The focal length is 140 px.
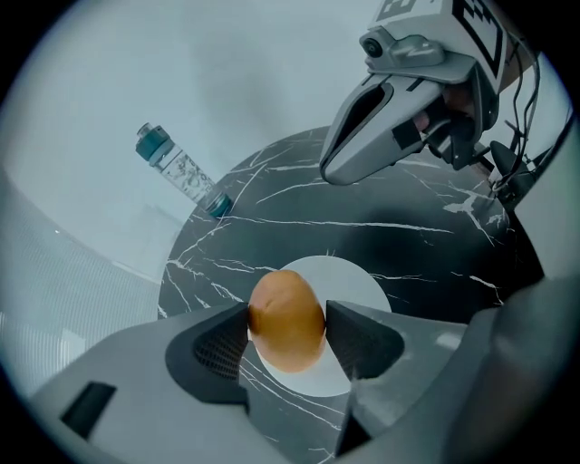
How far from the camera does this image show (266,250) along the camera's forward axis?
0.695 feet

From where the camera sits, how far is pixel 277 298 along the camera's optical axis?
8.4 centimetres

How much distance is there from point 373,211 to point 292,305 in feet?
0.55

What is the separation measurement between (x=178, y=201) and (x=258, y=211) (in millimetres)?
649

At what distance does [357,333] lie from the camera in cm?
5.3

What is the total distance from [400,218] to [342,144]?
133 millimetres

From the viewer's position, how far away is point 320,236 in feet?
0.62

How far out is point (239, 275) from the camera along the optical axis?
207 mm

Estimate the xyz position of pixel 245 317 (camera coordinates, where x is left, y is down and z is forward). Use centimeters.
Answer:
(3.1, 5.8, 8.2)

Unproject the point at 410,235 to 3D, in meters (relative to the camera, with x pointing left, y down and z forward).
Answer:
(-0.149, 0.003, 0.137)

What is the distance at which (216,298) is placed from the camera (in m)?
0.20

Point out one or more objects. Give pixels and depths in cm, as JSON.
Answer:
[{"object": "white plate", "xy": [369, 283], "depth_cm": 12.6}, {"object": "food", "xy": [285, 320], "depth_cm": 7.6}]

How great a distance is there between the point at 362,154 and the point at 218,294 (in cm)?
26.3

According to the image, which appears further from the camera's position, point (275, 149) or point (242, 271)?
point (275, 149)

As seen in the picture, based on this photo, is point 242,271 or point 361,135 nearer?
point 361,135

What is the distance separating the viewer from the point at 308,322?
0.08 meters

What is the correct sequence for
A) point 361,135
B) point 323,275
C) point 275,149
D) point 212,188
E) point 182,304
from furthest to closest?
1. point 275,149
2. point 212,188
3. point 182,304
4. point 323,275
5. point 361,135

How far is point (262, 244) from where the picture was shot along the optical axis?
0.22 m
